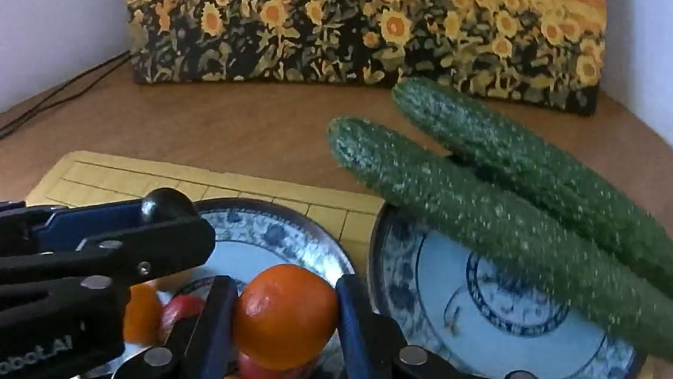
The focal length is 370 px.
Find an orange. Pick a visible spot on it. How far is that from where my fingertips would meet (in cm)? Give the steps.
Where the fingertips would meet: at (291, 292), depth ~ 12.9 cm
Orange: at (285, 317), depth ~ 10.1 cm
Forward = object depth - fingertip depth = 10.1 - 12.9 = -2.8 cm
Right of the fingertips ~ -0.2 cm
Down from the fingertips ~ 0.0 cm
Straight-line distance = sqrt(forward**2 + right**2 + down**2) = sqrt((-2.8)**2 + (-0.2)**2 + 0.0**2) = 2.8 cm
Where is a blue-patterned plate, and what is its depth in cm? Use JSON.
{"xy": [450, 301], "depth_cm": 16.4}
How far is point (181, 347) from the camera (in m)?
0.082
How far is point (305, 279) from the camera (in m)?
0.108
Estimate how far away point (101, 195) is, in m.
0.250
